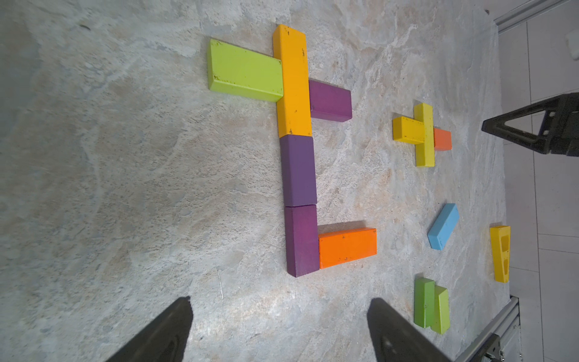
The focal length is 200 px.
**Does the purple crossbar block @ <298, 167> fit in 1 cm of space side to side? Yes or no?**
No.

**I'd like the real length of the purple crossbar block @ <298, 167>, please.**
Approx. 5.8 cm.

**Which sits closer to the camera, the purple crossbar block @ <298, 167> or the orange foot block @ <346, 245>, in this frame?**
The purple crossbar block.

